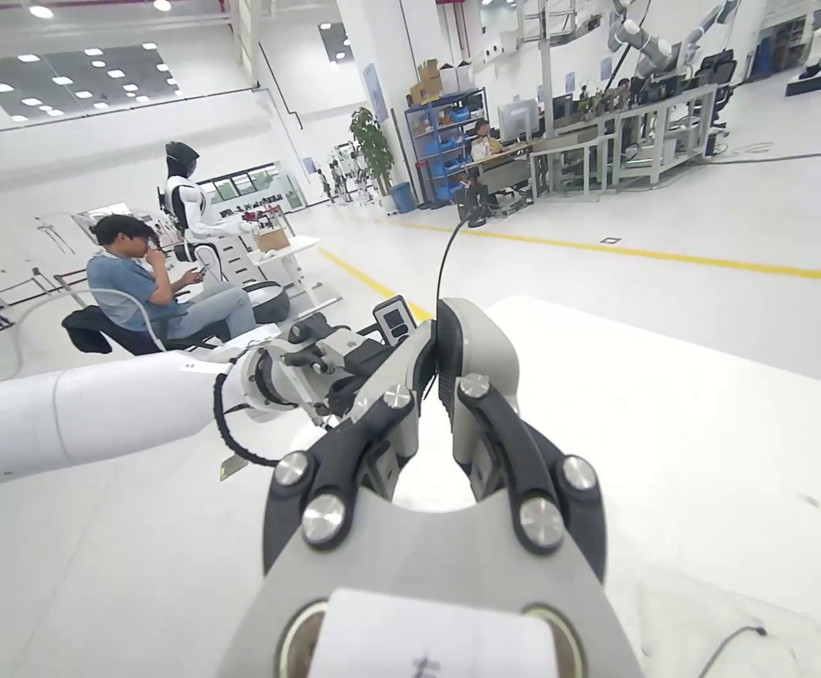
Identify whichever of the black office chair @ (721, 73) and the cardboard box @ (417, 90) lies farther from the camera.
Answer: The cardboard box.
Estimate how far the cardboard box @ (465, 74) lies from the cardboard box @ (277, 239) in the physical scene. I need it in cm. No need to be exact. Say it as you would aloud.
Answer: Three hundred ninety-four centimetres.
